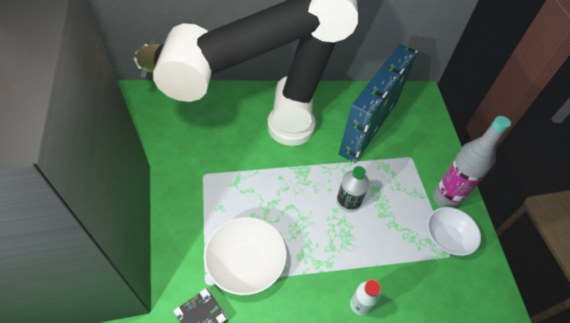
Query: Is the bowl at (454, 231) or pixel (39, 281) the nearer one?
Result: pixel (39, 281)
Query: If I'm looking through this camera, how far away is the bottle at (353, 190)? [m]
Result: 0.936
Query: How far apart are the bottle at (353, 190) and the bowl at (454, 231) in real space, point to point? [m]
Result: 0.289
